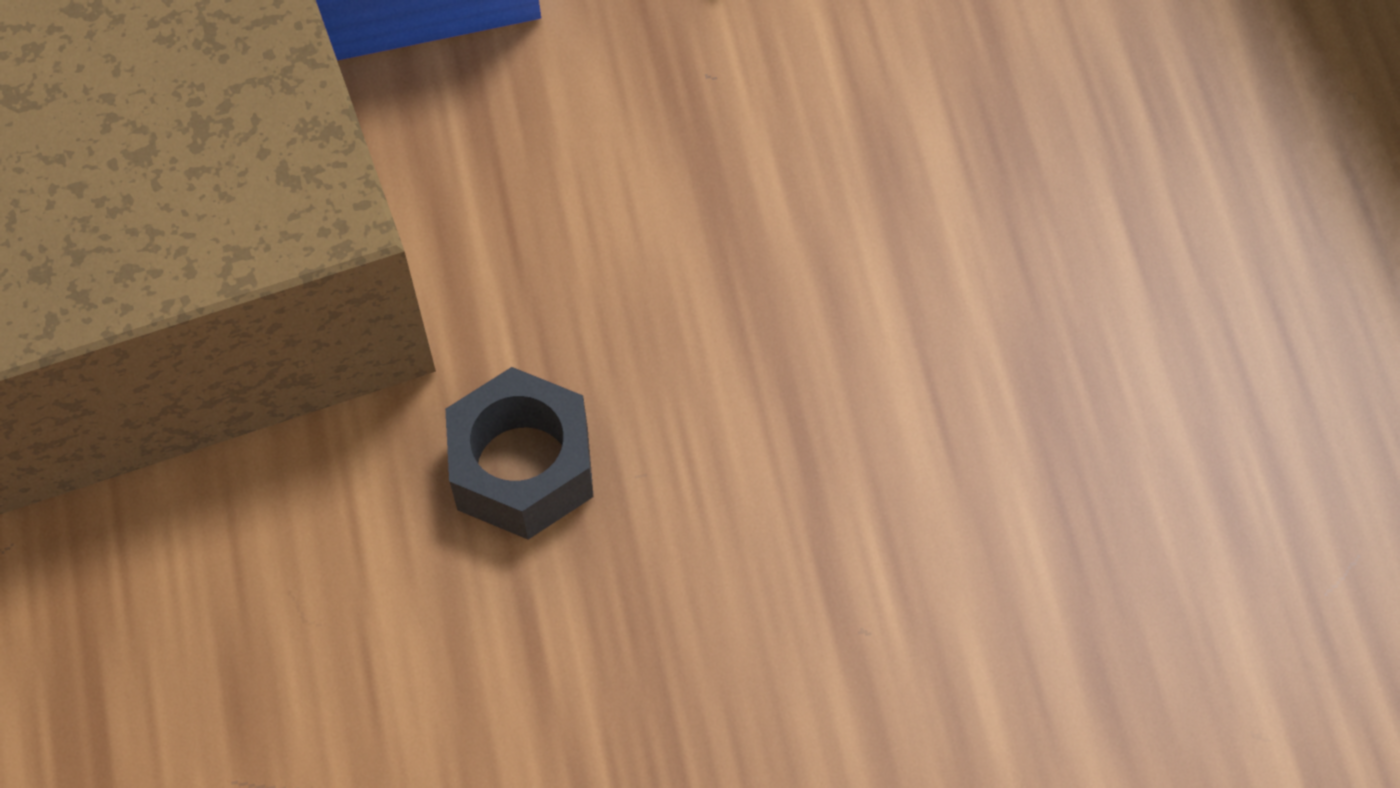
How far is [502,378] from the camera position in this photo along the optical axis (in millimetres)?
339

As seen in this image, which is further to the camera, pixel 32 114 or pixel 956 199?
pixel 956 199

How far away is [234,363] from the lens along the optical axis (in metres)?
0.329

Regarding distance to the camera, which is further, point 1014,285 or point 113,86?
point 1014,285

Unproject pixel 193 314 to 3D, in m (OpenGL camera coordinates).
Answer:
(-0.066, 0.010, -0.315)

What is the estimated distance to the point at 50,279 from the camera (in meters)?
0.318

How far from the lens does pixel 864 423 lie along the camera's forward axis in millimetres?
346

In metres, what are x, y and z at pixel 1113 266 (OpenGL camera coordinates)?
(0.061, 0.019, -0.357)

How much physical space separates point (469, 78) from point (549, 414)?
0.208 feet

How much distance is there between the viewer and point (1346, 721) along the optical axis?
325 mm

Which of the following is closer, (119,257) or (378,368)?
(119,257)

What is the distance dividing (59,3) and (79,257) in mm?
41

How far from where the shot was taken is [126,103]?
1.081ft

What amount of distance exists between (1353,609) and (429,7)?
161 millimetres

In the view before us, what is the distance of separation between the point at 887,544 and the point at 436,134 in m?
0.095

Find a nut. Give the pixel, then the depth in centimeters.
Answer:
[503,414], 34.2 centimeters

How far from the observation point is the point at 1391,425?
13.56 inches

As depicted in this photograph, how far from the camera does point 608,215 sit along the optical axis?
363 mm
